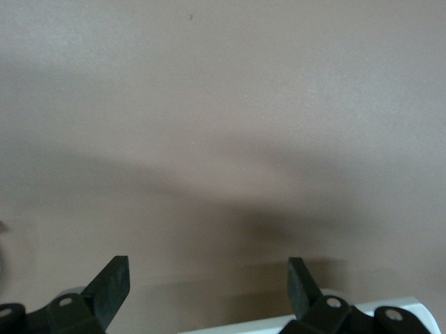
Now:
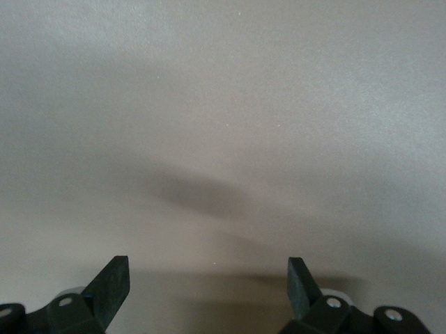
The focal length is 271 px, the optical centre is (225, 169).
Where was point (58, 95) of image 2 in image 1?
[122, 164]
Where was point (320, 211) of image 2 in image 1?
[312, 218]
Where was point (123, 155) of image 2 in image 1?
[172, 199]
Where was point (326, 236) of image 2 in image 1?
[318, 234]
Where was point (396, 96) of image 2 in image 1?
[352, 138]
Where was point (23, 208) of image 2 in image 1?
[97, 247]
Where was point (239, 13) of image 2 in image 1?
[245, 98]
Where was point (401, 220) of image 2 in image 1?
[365, 216]
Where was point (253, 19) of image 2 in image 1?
[255, 101]
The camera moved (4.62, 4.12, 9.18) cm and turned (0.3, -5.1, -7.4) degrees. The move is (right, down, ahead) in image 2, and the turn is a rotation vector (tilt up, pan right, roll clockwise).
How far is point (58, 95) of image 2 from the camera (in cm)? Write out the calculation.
Same point in image 1: (122, 164)
Lens distortion: small
Without the rotation = (122, 164) rotated by (-0.3, 5.1, 7.4) degrees = (150, 154)
Disparity in x = 150 - 58 = 92 px
Pixels from centre = 150 - 225 = -75 px
Depth = (focal length * move right - pixels from centre * move ahead) / disparity = (271 * 4.62 - (-75) * 9.18) / 92 = (1252.02 - (-688.5)) / 92 = 1940.52 / 92 = 21.1 cm
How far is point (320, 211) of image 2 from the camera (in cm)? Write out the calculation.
Same point in image 1: (312, 218)
Lens distortion: small
Without the rotation = (312, 218) rotated by (-0.3, 5.1, 7.4) degrees = (332, 234)
Disparity in y = 234 - 211 = 23 px
Pixels from centre = 234 - 169 = 65 px
Depth = (focal length * move down - pixels from centre * move ahead) / disparity = (271 * 4.12 - 65 * 9.18) / 23 = (1116.52 - 596.7) / 23 = 519.82 / 23 = 22.6 cm
